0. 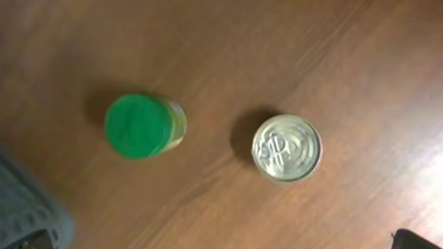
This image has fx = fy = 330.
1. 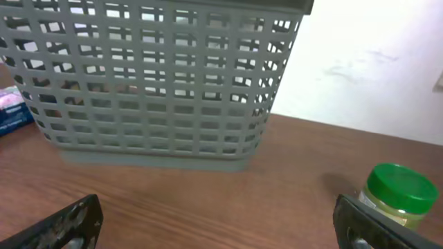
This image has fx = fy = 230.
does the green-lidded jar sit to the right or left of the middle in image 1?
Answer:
right
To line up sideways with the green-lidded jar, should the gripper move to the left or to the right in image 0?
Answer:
left
